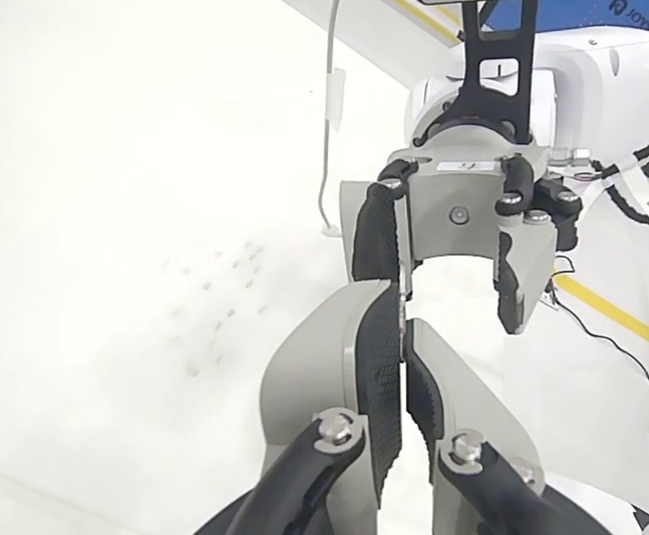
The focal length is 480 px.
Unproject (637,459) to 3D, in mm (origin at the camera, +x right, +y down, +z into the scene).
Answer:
(1053, 644, 1397)

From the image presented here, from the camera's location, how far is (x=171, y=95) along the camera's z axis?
460 millimetres

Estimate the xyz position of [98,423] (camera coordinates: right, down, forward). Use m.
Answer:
(-0.121, 0.084, 0.270)

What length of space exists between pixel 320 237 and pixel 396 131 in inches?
9.70

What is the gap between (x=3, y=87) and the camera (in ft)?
1.276

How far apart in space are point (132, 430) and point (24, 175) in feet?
0.612

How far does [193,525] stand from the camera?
255 millimetres

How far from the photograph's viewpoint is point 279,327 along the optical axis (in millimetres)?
355

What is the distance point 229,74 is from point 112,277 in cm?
27.6

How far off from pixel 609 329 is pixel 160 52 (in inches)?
73.74

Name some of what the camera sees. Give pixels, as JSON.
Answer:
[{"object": "thin key", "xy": [403, 294]}]

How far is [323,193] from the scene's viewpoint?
46.8 cm

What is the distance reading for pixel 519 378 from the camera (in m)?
1.424

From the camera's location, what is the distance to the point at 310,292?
38.8 cm

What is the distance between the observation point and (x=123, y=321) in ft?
1.024

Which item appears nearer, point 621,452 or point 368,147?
point 368,147

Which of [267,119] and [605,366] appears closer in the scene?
[267,119]

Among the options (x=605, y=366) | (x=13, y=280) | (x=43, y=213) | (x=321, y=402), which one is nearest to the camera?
(x=321, y=402)
